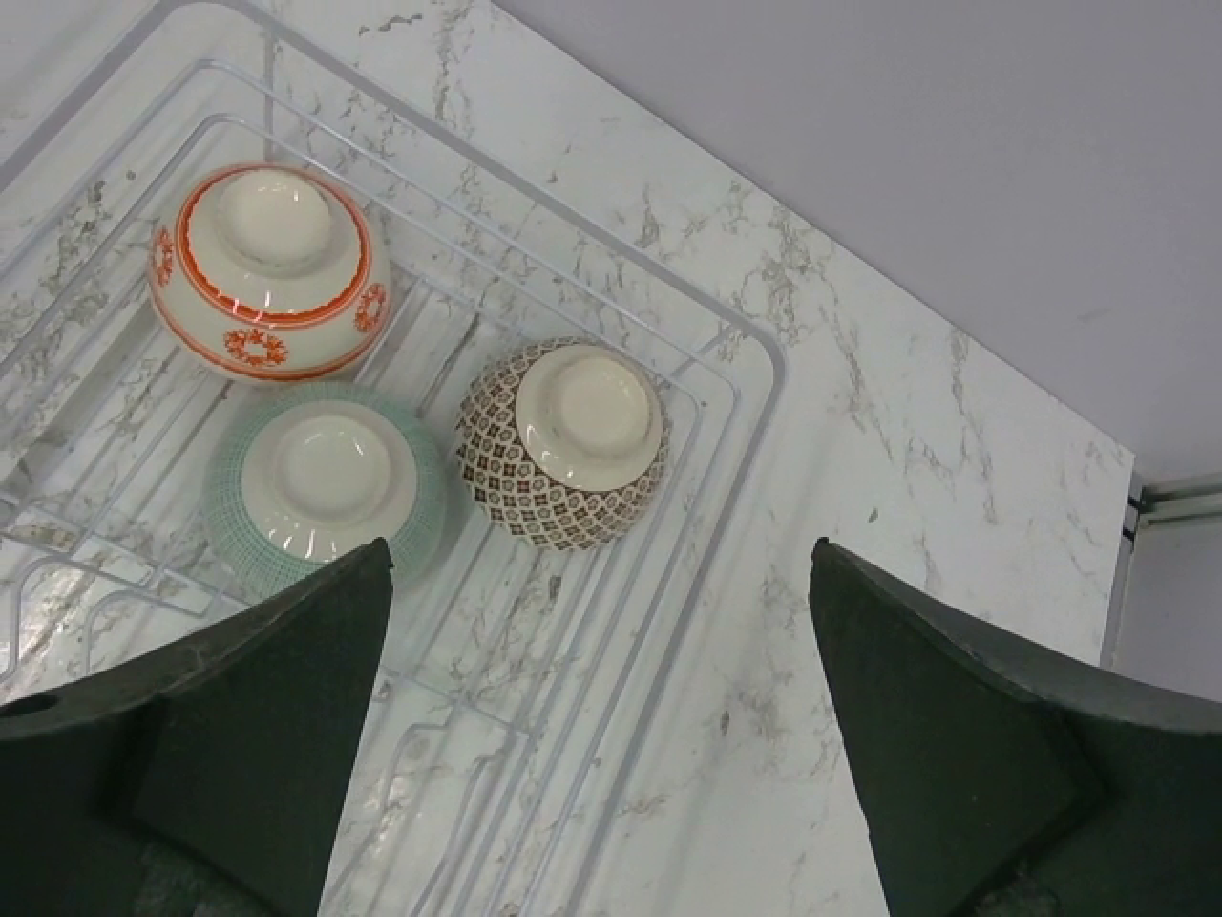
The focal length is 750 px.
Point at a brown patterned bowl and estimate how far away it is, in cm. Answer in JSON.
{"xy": [562, 421], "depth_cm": 34.3}
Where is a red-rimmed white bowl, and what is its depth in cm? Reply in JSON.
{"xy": [270, 268], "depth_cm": 32.3}
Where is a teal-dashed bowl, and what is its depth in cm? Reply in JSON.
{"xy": [264, 568], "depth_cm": 31.2}
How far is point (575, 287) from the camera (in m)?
0.458
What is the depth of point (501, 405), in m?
0.356
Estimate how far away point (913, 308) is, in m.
0.556
